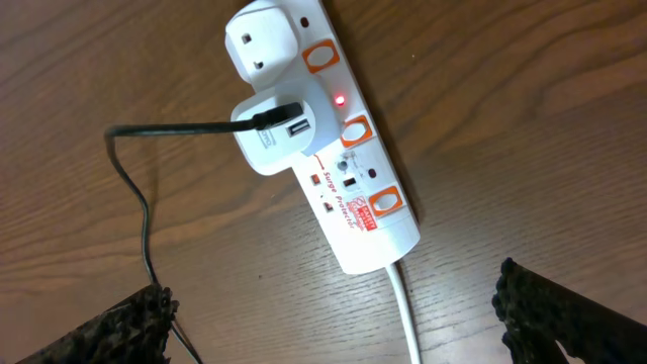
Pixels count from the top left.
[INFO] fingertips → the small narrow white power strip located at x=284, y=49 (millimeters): 171
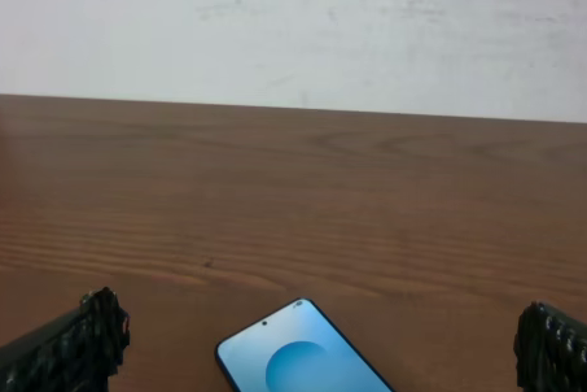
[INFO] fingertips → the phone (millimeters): 180
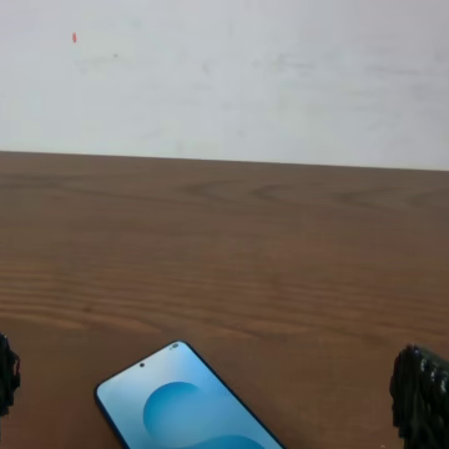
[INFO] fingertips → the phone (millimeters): 180
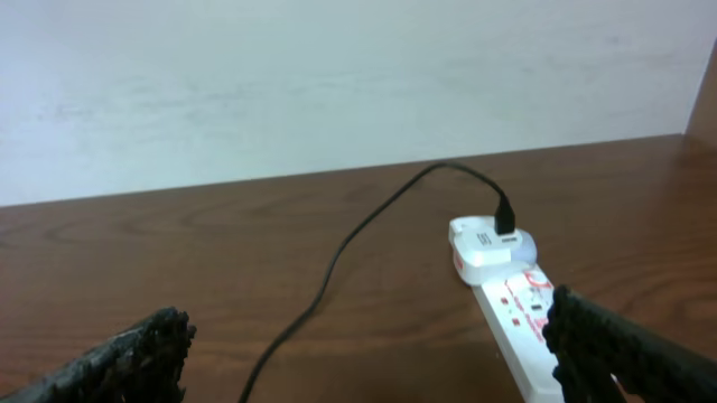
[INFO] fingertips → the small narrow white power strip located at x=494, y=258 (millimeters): 247
